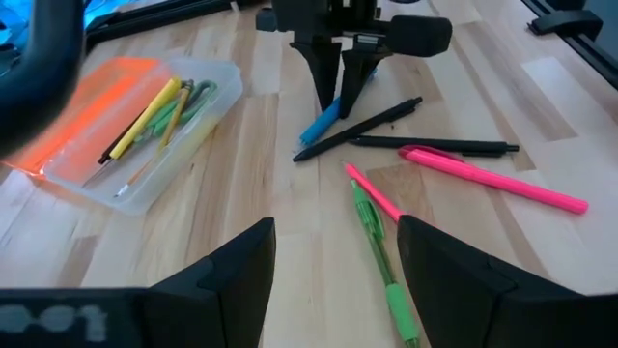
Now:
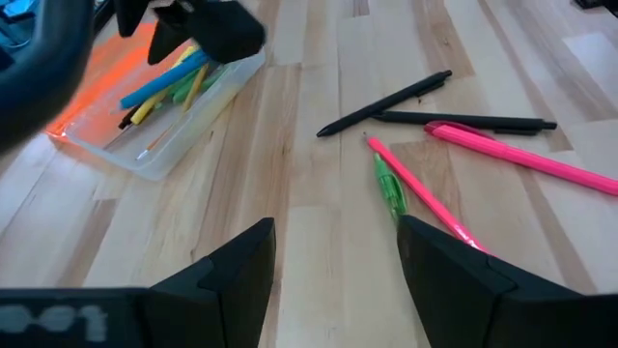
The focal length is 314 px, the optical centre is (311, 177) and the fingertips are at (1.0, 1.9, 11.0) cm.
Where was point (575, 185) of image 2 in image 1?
[539, 203]
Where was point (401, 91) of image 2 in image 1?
[375, 117]
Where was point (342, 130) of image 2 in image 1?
[318, 156]
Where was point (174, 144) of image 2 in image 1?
[155, 177]
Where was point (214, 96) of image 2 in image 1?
[194, 127]
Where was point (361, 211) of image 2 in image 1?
[340, 237]
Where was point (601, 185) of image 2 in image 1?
[562, 202]
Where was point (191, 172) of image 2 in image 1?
[172, 206]
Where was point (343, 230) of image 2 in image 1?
[323, 258]
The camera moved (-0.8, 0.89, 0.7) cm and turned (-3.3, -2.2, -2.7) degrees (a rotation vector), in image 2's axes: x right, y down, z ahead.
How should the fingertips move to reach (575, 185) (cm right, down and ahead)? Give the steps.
Same point in image 1: (539, 203)
Lens distortion: small
With the camera's turn undone = (539, 203) rotated by (3.3, 2.2, 2.7) degrees = (556, 197)
Parallax in x = 556 - 575 = -19 px
Pixels from centre = 556 - 311 = 245 px
Depth = (focal length * move right - pixels from centre * move ahead) / parallax = (314 * (-0.8) - 245 * 0.7) / (-19) = (-251.2 - 171.5) / (-19) = -422.7 / (-19) = 22.2 cm
Right of the camera: about 19.0 cm
Down from the camera: about 0.5 cm
Offset = (right, down, depth) - fingertips = (19.0, 0.5, 22.2) - (1.0, 1.9, 11.0) = (18.0, -1.4, 11.2) cm
Between the fingers? no
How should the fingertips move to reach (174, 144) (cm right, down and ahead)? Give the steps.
Same point in image 1: (155, 177)
Lens distortion: small
With the camera's turn undone = (155, 177) rotated by (3.3, 2.2, 2.7) degrees = (170, 152)
Parallax in y = 152 - 144 = 8 px, too small to triangulate
Depth by eye: about 30.2 cm
Right of the camera = (x - centre x) * depth / focal length = (174 - 311) * 30.2 / 314 = -13.2 cm
Down from the camera = (y - centre y) * depth / focal length = (144 - 177) * 30.2 / 314 = -3.2 cm
Offset = (right, down, depth) - fingertips = (-13.2, -3.2, 30.2) - (1.0, 1.9, 11.0) = (-14.2, -5.1, 19.2) cm
Between the fingers? no
